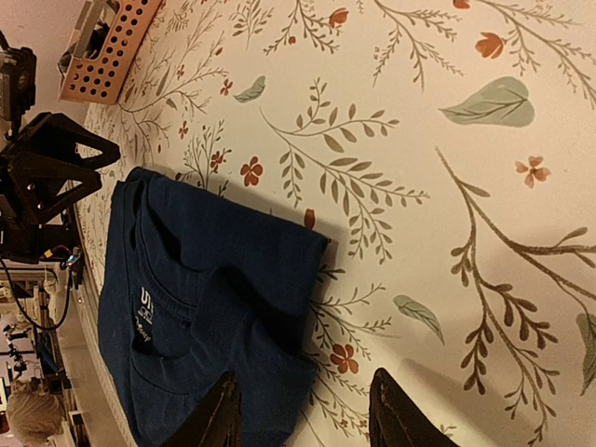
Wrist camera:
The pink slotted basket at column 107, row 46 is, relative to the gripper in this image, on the left.
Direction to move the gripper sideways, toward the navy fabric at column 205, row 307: left.
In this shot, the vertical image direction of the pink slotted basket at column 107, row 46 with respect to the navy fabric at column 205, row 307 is up.
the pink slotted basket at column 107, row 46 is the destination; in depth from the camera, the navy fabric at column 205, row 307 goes farther
